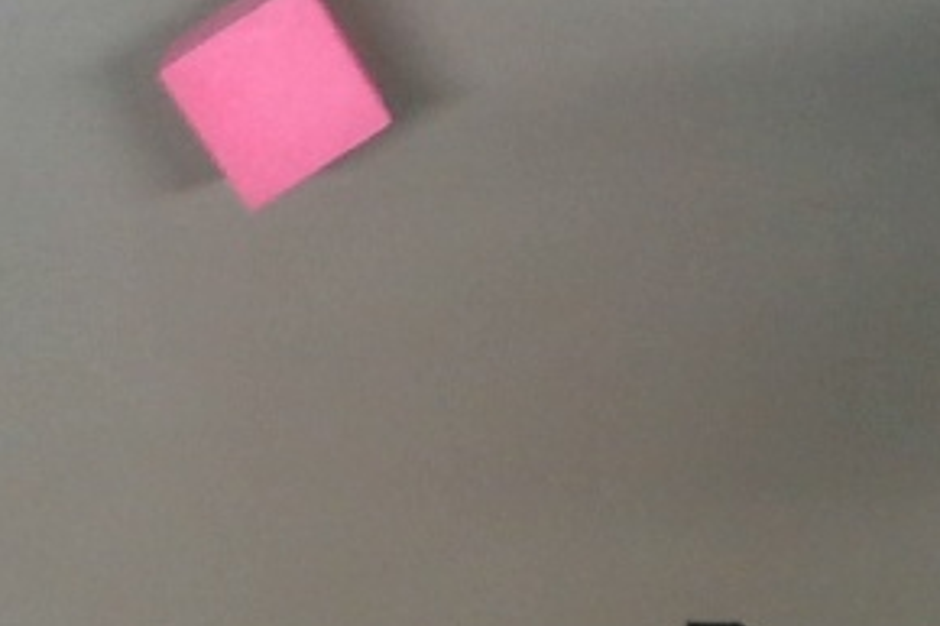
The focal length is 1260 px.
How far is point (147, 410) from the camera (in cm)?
52.9
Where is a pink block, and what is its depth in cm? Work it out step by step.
Location: (270, 85)
Endpoints: (223, 9), (323, 165)
Apparent span = sqrt((323 - 223)**2 + (165 - 9)**2) = 185 px
Physical span ~ 6.3 cm
Distance = focal length * physical span / apparent span = 1260 * 6.3 / 185 = 42.9 cm
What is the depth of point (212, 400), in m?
0.530
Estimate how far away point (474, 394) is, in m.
0.539
